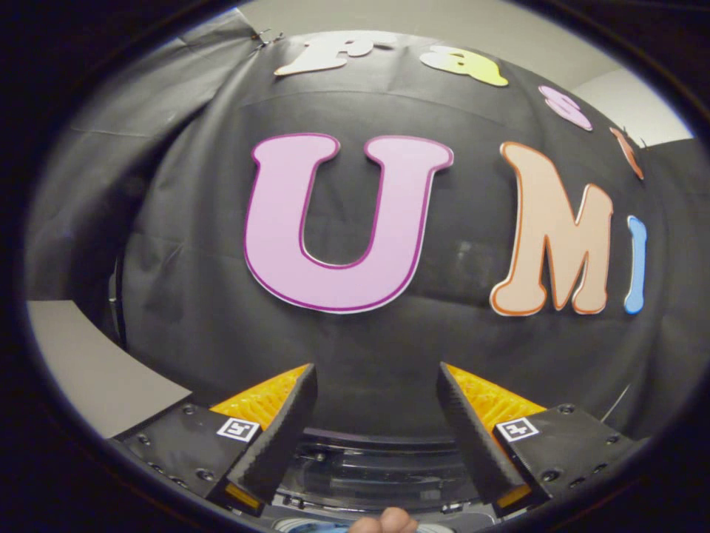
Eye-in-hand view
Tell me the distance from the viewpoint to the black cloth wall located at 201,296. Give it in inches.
The depth is 14.6 in.
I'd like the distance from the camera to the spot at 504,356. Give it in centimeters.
I'd estimate 29.1 cm.
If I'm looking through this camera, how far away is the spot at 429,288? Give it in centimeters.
Roughly 31.0 cm.
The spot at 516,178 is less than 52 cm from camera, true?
Yes.
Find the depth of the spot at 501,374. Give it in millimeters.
I'd say 291 mm.
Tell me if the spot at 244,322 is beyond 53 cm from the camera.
No.
